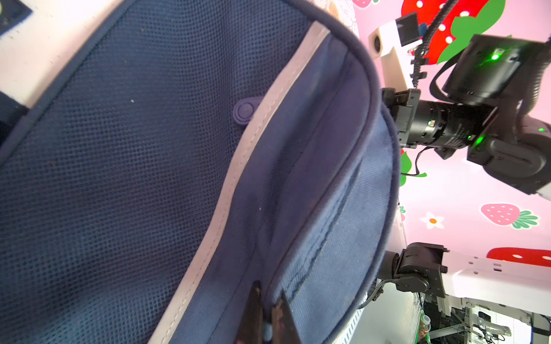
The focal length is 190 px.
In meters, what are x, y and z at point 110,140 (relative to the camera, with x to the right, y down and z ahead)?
(-0.082, -0.020, 0.101)

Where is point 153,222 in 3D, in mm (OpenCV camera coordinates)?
(-64, 22, 109)

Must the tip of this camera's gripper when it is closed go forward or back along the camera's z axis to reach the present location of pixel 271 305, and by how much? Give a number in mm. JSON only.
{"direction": "back", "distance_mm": 19}

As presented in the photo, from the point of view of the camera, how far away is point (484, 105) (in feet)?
0.759

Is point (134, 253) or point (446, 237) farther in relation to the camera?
point (446, 237)

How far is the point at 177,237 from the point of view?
0.113m

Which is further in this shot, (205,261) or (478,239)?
(478,239)

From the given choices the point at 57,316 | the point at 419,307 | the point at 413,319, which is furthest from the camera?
the point at 419,307

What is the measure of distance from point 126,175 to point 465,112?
365 mm

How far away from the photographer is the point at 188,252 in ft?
0.374

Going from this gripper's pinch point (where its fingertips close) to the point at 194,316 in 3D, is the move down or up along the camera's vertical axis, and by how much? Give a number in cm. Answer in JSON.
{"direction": "down", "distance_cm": 2.1}

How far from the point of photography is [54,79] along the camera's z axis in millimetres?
93

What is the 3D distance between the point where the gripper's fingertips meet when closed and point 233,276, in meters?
0.021

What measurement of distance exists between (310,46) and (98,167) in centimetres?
11.7

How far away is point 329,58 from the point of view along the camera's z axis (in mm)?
81

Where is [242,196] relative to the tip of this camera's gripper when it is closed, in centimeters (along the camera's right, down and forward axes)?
(-1.3, -4.3, 1.3)

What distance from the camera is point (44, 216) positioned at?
0.301ft

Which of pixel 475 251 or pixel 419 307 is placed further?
pixel 419 307

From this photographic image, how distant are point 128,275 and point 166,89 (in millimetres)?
99

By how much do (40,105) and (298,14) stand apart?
127 mm

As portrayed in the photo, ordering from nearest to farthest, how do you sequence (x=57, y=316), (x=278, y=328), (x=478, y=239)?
(x=278, y=328), (x=57, y=316), (x=478, y=239)

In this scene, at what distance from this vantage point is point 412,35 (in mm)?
234

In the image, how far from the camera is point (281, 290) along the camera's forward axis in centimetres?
7.7

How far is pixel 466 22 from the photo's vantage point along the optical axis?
0.420 meters

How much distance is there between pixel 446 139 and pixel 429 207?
0.476 meters

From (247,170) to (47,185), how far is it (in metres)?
0.095

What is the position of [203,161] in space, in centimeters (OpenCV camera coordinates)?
(-3.7, -1.0, 11.3)
